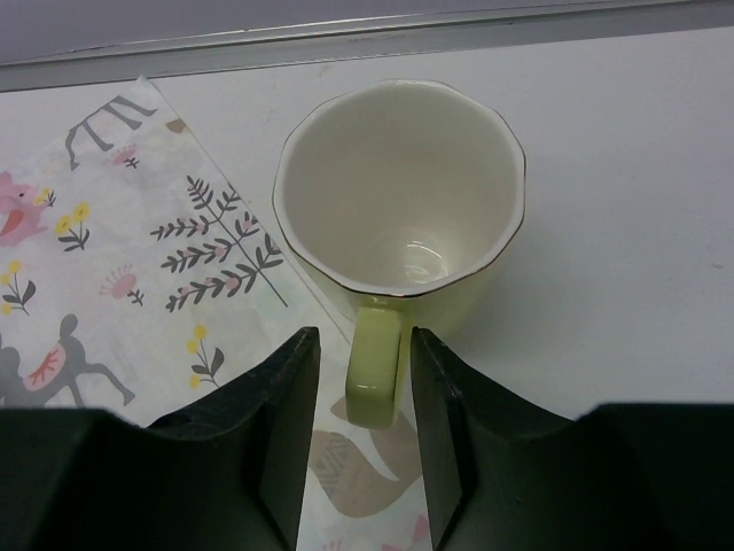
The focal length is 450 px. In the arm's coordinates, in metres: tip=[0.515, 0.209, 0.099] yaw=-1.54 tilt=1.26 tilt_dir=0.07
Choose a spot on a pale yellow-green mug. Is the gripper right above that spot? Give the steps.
Pale yellow-green mug: at (401, 195)
Going straight down, the gripper lands at: (363, 337)
Gap right in the image ≈ 0.013 m
Gap up in the image ≈ 0.065 m
Image right, in the arm's axes = (cos(yaw), sin(yaw)) = (cos(-1.54), sin(-1.54)) = (0.031, -1.000)
Image up, in the arm's axes = (-sin(yaw), cos(yaw)) = (1.000, 0.031)
Move = gap right × image right + gap up × image up = 0.013 × (0.031, -1.000) + 0.065 × (1.000, 0.031) = (0.065, -0.011) m
Goal = tip + move = (0.515, 0.209) + (0.065, -0.011) = (0.580, 0.198) m
Length of the move = √(0.065² + (-0.011)²) = 0.066 m
Lined up (within 0.02 m)? 0.066 ≥ 0.02, so no
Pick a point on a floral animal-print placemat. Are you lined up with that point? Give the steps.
Floral animal-print placemat: at (138, 241)
Going straight down, the gripper lands at: (363, 337)
Gap right in the image ≈ -0.153 m
Gap up in the image ≈ 0.089 m
Image right, in the arm's axes = (cos(yaw), sin(yaw)) = (cos(-1.54), sin(-1.54)) = (0.031, -1.000)
Image up, in the arm's axes = (-sin(yaw), cos(yaw)) = (1.000, 0.031)
Move = gap right × image right + gap up × image up = -0.153 × (0.031, -1.000) + 0.089 × (1.000, 0.031) = (0.084, 0.156) m
Goal = tip + move = (0.515, 0.209) + (0.084, 0.156) = (0.599, 0.365) m
Length of the move = √(0.084² + 0.156²) = 0.177 m
Lined up (within 0.02 m)? 0.177 ≥ 0.02, so no
